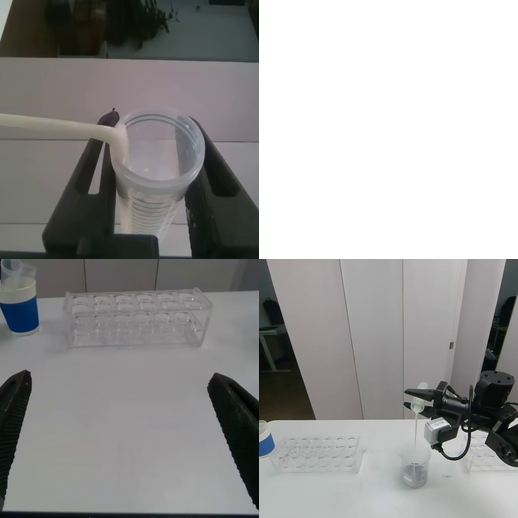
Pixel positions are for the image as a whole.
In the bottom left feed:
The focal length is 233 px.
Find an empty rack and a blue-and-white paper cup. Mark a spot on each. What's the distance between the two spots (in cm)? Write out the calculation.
Empty rack: at (136, 318), depth: about 38.3 cm
Blue-and-white paper cup: at (19, 306), depth: about 40.9 cm
Difference in the image plane: about 20.4 cm
Depth difference = 40.9 - 38.3 = 2.6 cm
Distance = sqrt(difference in the image plane^2 + depth difference^2) = sqrt(20.4^2 + 2.6^2) = 20.6 cm
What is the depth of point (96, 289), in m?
1.35
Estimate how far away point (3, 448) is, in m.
0.09
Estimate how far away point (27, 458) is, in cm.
25.5
